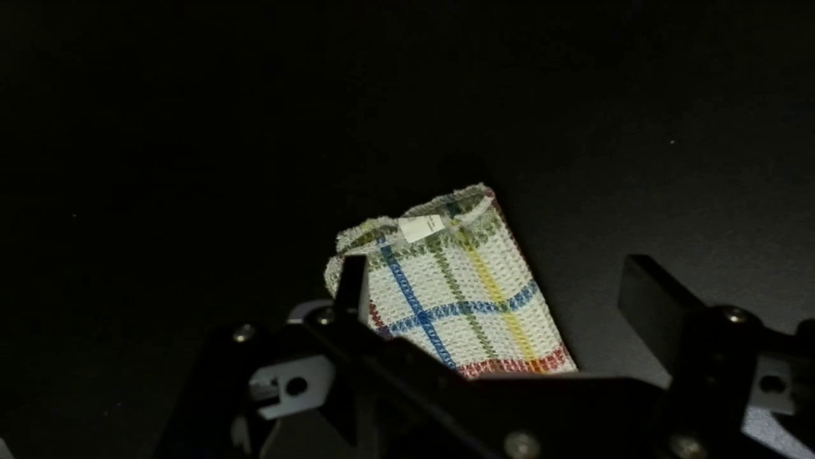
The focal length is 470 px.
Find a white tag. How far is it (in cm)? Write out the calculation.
Position in the image: (420, 227)
Endpoints: (401, 231), (445, 226)
Span in pixels = √((445 − 401)² + (231 − 226)²) = 44 px
Physical span ≈ 2.7 cm
Depth = focal length × physical span / span in pixels = 470 × 2.7 / 44 = 28.8 cm
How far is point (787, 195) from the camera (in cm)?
21.9
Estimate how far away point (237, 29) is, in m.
0.27
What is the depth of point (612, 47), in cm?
21.7
